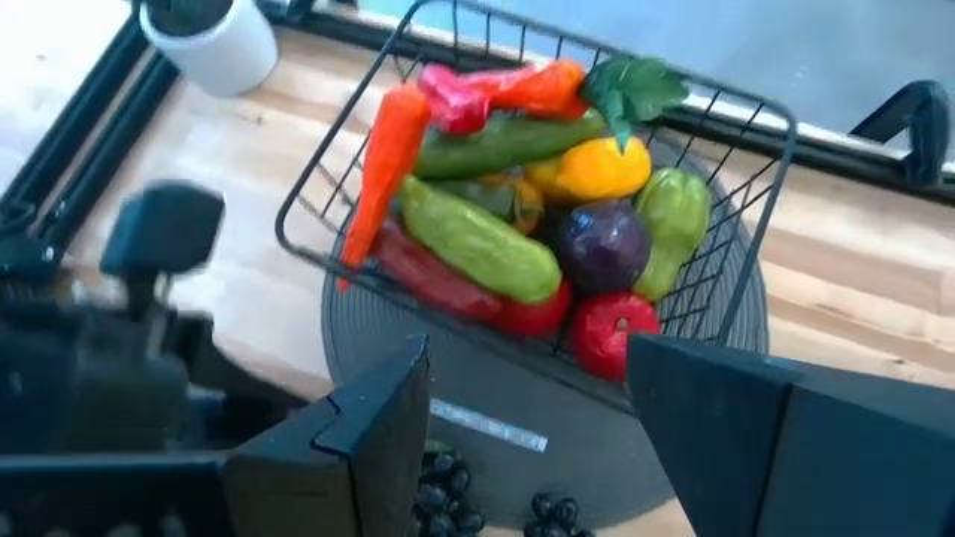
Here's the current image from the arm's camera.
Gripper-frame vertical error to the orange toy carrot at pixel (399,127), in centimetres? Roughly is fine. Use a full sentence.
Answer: The gripper's vertical error to the orange toy carrot at pixel (399,127), expressed in its own frame, is 3 centimetres up.
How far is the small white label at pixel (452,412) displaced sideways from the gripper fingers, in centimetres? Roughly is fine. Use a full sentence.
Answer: To line the gripper up with the small white label at pixel (452,412), it needs to move 4 centimetres to the left.
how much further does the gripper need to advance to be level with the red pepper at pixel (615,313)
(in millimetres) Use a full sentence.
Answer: The forward distance from the fingertips along the gripper's axis to the red pepper at pixel (615,313) is 215 millimetres.
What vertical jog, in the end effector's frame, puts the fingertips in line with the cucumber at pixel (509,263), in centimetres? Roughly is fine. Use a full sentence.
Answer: For the arm to point straight at the cucumber at pixel (509,263), its up/down shift in the end effector's frame is 5 centimetres down.
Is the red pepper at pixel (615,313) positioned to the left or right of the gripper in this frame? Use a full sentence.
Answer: In the photo, the red pepper at pixel (615,313) is found to the right of the gripper.
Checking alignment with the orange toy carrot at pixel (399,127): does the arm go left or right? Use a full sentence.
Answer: From the hand's current position, the orange toy carrot at pixel (399,127) is to the left.
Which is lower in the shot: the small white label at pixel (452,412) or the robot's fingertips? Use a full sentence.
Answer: The small white label at pixel (452,412) is lower in the shot.
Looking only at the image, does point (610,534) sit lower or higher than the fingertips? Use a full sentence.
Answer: In the image, point (610,534) appears lower than the fingertips.
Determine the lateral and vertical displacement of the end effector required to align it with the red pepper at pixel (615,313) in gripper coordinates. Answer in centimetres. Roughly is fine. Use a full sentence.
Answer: To line the gripper up with the red pepper at pixel (615,313) in its own frame, it should move 8 centimetres to the right and 9 centimetres down.
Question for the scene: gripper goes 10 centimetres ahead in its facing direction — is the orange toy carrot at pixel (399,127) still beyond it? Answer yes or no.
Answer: yes
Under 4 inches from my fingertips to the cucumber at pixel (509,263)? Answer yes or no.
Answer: no
